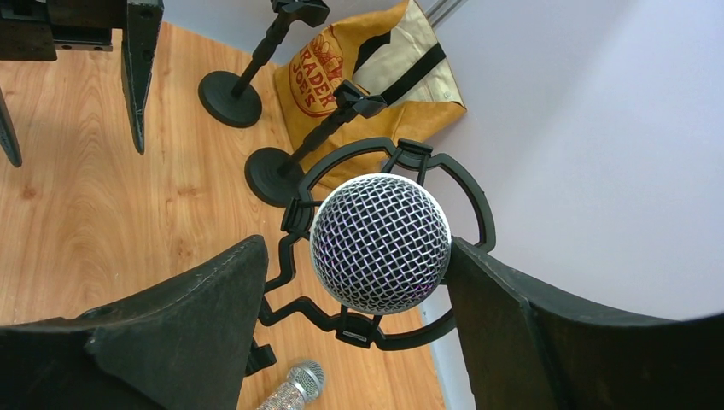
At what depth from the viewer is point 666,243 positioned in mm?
474

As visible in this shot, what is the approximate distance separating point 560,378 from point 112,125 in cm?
57.1

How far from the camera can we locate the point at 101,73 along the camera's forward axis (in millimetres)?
504

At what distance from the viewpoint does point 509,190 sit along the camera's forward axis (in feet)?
2.087

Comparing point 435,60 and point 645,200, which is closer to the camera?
point 645,200

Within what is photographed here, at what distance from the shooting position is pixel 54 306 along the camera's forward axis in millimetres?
367

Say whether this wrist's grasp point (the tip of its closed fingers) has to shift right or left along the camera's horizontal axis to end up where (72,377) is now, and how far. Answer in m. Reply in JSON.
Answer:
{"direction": "left", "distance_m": 0.035}

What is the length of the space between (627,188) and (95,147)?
2.346 feet

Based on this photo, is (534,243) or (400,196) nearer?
(400,196)

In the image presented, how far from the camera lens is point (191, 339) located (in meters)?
0.082

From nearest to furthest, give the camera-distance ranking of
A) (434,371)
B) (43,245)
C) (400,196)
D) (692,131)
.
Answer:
(400,196) → (43,245) → (692,131) → (434,371)

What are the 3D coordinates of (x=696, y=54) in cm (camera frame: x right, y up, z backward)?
(44.0, 19.3, -47.3)

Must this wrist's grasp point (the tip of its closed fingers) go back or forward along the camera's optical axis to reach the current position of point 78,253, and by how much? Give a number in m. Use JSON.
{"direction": "forward", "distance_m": 0.250}

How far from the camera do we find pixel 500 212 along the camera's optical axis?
2.106ft

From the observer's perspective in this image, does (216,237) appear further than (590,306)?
Yes

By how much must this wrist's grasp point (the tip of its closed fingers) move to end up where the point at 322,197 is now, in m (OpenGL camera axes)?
(-0.060, 0.027, -0.525)

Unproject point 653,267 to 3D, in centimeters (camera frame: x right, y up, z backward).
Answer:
(39.2, -8.6, -48.1)

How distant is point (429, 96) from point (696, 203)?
0.452 metres

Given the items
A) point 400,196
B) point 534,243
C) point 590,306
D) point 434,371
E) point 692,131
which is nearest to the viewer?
point 590,306

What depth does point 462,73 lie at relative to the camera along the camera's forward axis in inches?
28.77

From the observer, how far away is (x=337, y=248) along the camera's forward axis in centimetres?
13.2

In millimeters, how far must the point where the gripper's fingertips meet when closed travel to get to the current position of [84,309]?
379

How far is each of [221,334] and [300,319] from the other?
46.2cm

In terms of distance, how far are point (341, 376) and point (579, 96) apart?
0.563m

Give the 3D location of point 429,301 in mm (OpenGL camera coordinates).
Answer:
(143, -196, -731)

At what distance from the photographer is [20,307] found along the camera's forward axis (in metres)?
0.352

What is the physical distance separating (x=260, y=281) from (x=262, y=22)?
705mm
